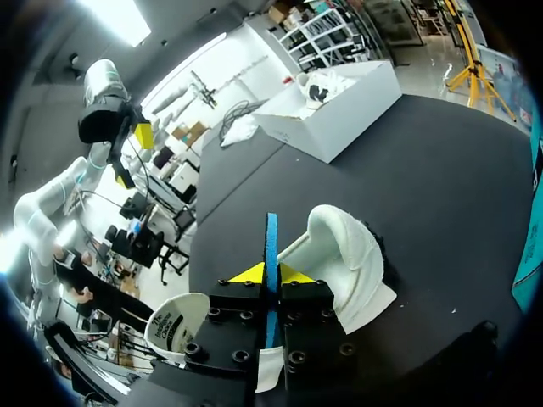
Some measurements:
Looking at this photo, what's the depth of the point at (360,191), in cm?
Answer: Roughly 23.9 cm
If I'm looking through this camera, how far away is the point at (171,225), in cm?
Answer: Roughly 216.0 cm
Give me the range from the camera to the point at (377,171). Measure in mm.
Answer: Roughly 237 mm
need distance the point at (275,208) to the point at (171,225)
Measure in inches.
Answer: Roughly 90.9 in
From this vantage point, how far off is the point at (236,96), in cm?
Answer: Roughly 356.2 cm
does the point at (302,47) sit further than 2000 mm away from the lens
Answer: Yes
